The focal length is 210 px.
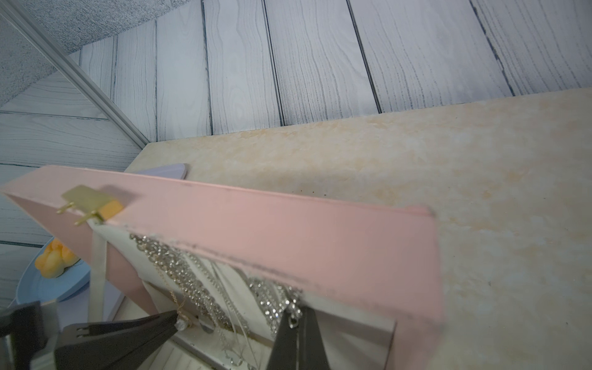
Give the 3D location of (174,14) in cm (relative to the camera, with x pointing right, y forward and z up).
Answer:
(-25.2, 44.1, 36.1)

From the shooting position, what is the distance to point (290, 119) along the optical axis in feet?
1.624

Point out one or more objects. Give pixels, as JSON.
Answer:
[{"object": "jewelry chain", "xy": [272, 301]}]

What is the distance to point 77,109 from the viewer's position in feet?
1.885

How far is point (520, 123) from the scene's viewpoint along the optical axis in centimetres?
32.2

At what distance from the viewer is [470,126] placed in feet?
1.133

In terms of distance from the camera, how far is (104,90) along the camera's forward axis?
23.19 inches

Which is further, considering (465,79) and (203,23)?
(203,23)

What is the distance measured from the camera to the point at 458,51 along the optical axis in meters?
0.333

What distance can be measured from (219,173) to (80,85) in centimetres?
47.8

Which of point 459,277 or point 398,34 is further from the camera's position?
point 398,34

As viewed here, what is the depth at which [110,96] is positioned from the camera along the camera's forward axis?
597mm

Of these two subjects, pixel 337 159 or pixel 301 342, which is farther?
pixel 337 159

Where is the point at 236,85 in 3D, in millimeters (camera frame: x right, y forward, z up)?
(-132, 480, 239)

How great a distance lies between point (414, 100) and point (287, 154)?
0.869 feet

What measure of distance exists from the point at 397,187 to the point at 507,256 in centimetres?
14.1

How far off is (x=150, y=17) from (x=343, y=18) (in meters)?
0.420

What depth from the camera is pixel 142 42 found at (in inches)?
19.20
